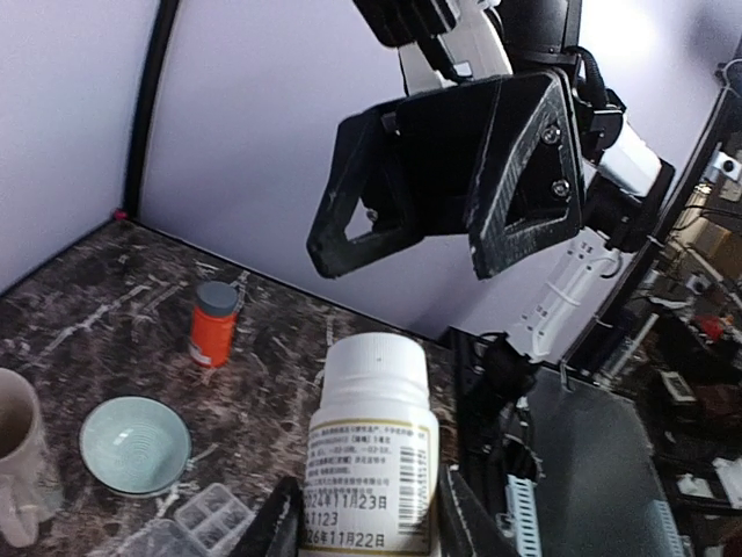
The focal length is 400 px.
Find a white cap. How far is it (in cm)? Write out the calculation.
Pixel: (369, 366)
Edges: (324, 368), (425, 371)
Size in pixels = sqrt((425 - 324)**2 + (371 - 368)**2) = 101 px
True size ~ 2.6 cm
Depth = focal length * true size / size in pixels = 400 * 2.6 / 101 = 10.3 cm
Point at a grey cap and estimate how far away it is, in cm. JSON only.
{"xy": [215, 296], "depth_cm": 46.0}
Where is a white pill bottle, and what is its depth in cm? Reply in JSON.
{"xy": [372, 458], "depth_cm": 7.9}
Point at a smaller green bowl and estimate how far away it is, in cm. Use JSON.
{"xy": [135, 441], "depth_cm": 34.4}
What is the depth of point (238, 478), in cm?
38.6
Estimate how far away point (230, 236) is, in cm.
77.4
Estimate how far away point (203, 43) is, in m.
0.60
